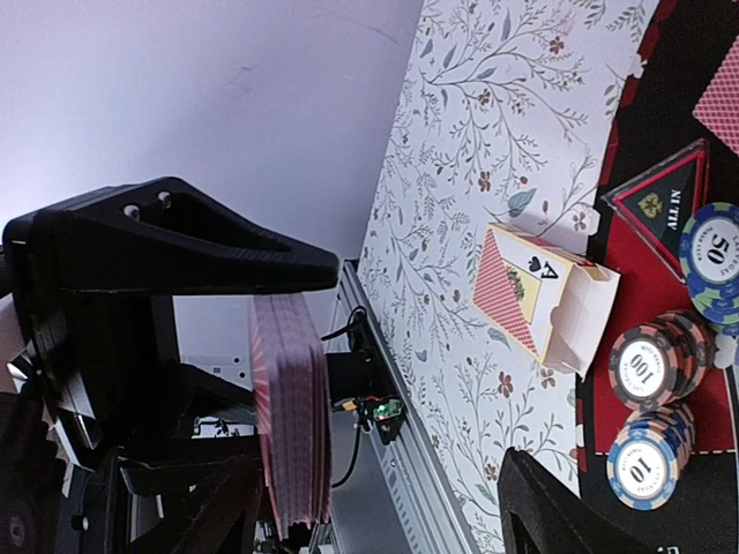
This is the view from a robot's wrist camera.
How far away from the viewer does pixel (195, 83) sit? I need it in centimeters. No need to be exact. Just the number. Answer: 45
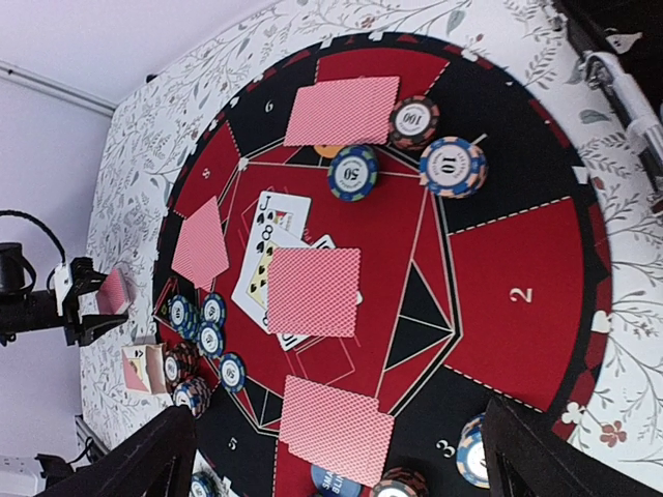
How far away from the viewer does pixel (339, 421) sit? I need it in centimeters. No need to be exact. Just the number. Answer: 25
